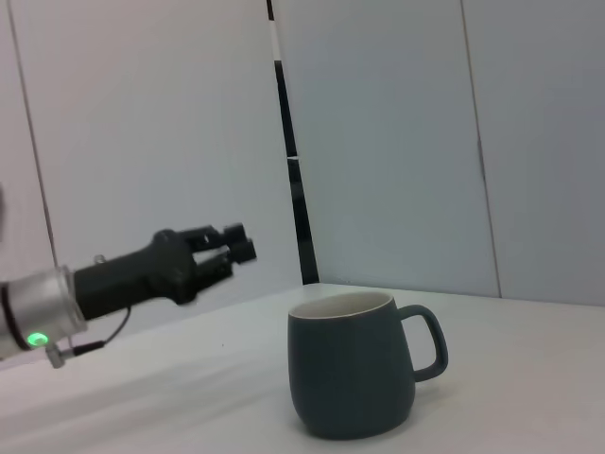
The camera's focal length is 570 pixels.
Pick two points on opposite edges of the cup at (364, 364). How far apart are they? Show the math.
True size ~ 12.5 cm
Edges: (290, 371), (447, 357)
Size in the image = sqrt((447 - 290)**2 + (371 - 357)**2) = 158 px
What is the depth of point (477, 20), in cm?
68.5
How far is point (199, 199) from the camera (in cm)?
91.6
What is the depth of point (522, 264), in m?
0.70
